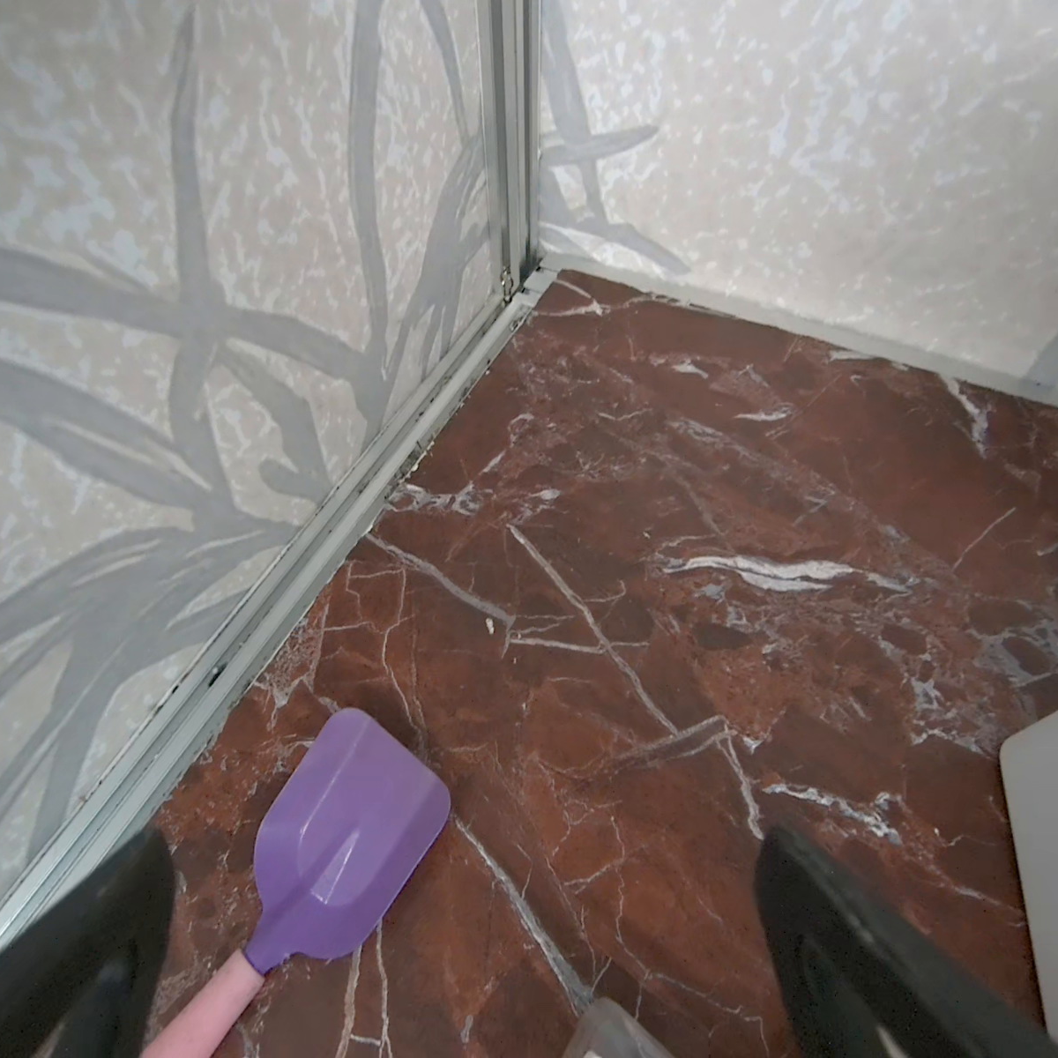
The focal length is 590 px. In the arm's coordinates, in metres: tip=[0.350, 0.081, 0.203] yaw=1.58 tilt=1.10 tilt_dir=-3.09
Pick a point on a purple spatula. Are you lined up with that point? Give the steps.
Purple spatula: at (346, 825)
Spot straight below the gripper: (495, 945)
Offset right in the picture ≈ -0.065 m
Offset up in the picture ≈ 0.042 m
Picture right, in the arm's axes = (cos(yaw), sin(yaw)) = (cos(1.58), sin(1.58)) = (-0.009, 1.000)
Picture up, in the arm's axes = (-sin(yaw), cos(yaw)) = (-1.000, -0.009)
Move = offset right * picture right + offset up * picture up = -0.065 * (-0.009, 1.000) + 0.042 * (-1.000, -0.009) = (-0.041, -0.065) m
Target = tip + move = (0.350, 0.081) + (-0.041, -0.065) = (0.309, 0.016) m
Distance to move = sqrt((-0.041)^2 + (-0.065)^2) = 0.077 m
Lined up (within 0.02 m)? 0.077 >= 0.02, so no
